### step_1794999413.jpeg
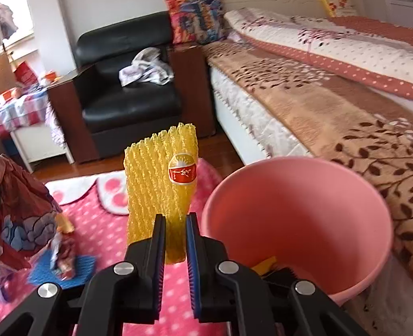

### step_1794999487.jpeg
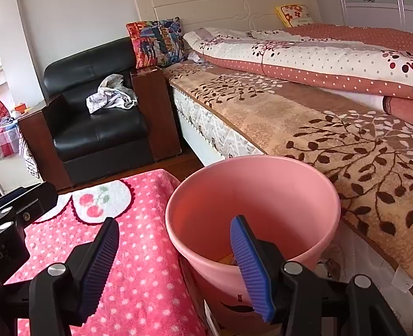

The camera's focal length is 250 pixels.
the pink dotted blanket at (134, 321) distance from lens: 8.5 in.
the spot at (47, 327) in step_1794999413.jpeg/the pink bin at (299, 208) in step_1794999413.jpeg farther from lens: The pink bin at (299, 208) in step_1794999413.jpeg.
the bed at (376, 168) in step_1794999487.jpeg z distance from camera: 13.0 in.
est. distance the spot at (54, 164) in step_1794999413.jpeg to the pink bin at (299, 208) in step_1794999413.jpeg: 65.8 in.
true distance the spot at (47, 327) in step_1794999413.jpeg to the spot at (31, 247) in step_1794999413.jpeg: 5.4 in.
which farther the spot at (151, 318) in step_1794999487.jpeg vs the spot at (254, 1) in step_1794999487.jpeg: The spot at (254, 1) in step_1794999487.jpeg.
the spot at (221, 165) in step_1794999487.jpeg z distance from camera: 15.7 in.
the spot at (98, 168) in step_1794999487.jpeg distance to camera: 54.7 in.
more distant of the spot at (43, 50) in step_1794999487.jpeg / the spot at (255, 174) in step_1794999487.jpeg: The spot at (43, 50) in step_1794999487.jpeg.
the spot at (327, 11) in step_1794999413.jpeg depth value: 64.2 in.
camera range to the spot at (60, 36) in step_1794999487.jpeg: 60.0 in.
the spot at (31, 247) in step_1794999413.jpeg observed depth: 5.8 in.
